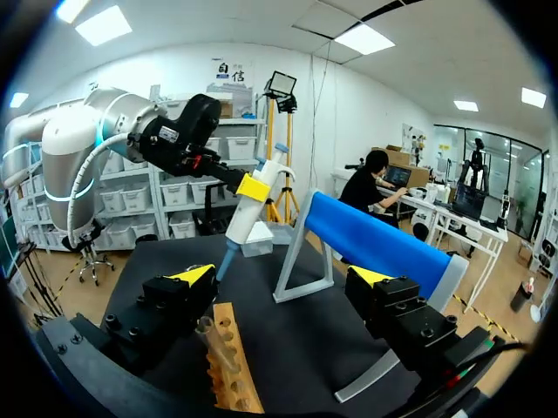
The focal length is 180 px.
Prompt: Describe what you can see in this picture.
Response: A robot arm holds a white and blue tool over a dark table with a wooden rack and a blue panel on a grey frame, while a person sits at a desk in the workspace behind.

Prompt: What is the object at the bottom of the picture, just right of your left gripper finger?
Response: It is a wooden rack with round holes in it.

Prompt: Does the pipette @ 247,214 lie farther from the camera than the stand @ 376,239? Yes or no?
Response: Yes.

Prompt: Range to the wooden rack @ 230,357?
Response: 182 mm.

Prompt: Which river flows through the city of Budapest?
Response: The Danube

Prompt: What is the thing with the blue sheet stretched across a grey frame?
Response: It looks like a stand with grey legs holding up a blue panel.

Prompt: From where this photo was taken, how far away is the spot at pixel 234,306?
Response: 377 mm.

